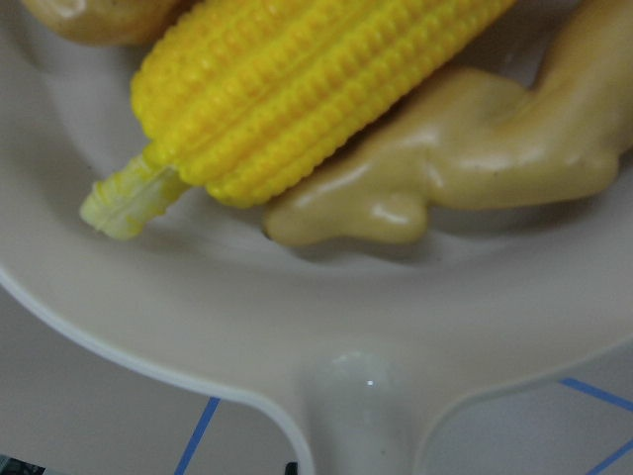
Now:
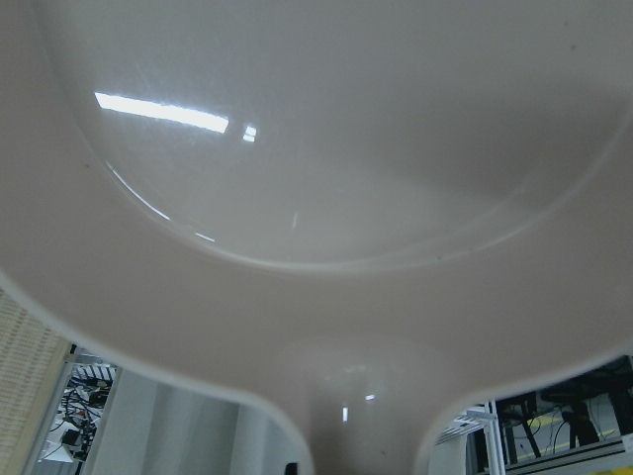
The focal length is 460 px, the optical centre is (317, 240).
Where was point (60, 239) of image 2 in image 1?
out of view
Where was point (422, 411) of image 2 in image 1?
moved
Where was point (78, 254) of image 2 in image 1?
out of view
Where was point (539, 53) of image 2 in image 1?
[464, 275]
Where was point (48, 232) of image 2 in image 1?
out of view
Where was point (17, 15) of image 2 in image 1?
out of view
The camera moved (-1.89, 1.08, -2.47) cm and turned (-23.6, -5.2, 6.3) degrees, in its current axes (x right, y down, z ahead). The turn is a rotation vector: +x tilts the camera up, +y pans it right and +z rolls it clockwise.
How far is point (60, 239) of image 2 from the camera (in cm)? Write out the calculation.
In image 1: out of view, so can't triangulate
Depth: about 12.4 cm
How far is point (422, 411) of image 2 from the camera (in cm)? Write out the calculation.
In image 1: it moved, so can't triangulate
Depth: about 11.1 cm
